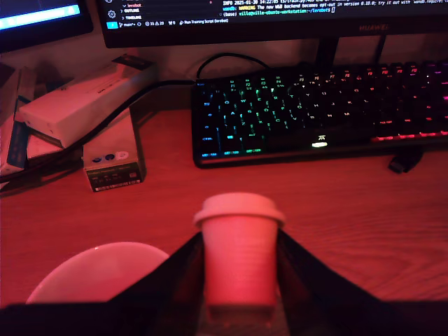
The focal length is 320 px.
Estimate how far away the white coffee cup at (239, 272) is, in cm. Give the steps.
Real size ~ 4.1 cm
Opposite edges: (238, 192), (241, 321)
Size in pixels = sqrt((241 - 238)**2 + (321 - 192)**2) = 129 px
Depth = focal length * real size / size in pixels = 320 * 4.1 / 129 = 10.2 cm
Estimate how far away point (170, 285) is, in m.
0.089
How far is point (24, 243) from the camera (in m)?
0.281
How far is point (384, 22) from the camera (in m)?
0.385
